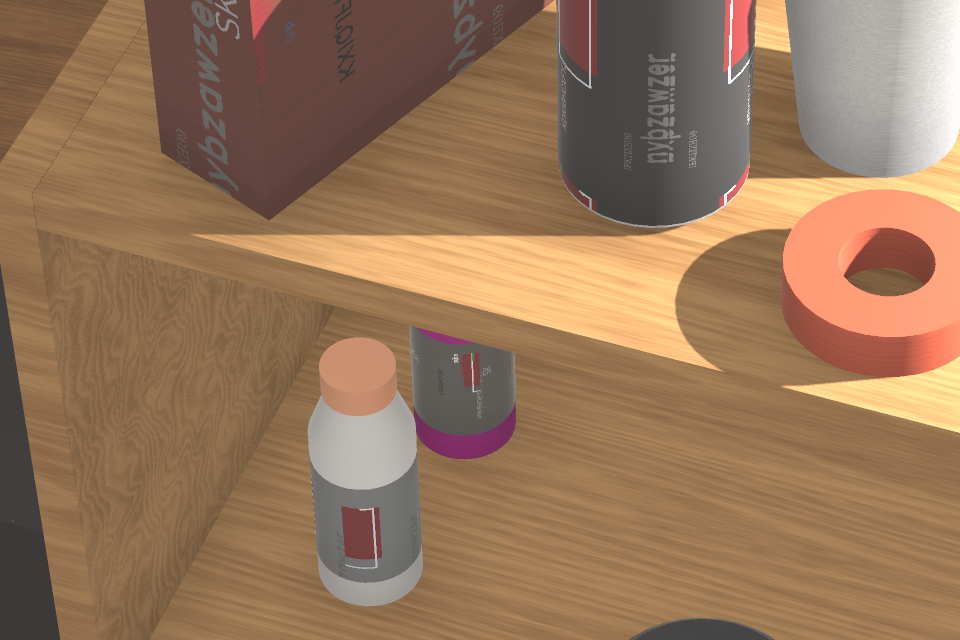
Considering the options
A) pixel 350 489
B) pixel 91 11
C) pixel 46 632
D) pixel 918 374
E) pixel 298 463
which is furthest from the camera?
pixel 91 11

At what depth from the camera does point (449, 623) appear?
1.562 m

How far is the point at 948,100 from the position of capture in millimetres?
1302

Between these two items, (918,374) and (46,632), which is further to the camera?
(46,632)

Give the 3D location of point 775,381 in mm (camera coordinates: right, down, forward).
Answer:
(97, 20, 1259)

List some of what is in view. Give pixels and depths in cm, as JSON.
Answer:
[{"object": "bottle", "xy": [364, 477], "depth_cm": 151.2}]

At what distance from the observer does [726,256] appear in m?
1.299

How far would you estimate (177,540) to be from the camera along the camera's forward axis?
156.3cm

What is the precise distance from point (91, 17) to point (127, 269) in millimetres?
2003

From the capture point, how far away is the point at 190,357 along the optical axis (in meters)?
1.524

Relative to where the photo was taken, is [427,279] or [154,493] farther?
[154,493]

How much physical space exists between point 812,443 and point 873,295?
1.223ft

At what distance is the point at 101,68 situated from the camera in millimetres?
1371

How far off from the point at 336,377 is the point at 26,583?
0.533 meters

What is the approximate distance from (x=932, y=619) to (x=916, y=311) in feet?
1.089

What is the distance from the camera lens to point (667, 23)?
1.237 m

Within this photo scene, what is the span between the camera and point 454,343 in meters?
1.573

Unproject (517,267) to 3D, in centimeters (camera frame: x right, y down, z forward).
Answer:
(1.3, -1.8, 129.8)
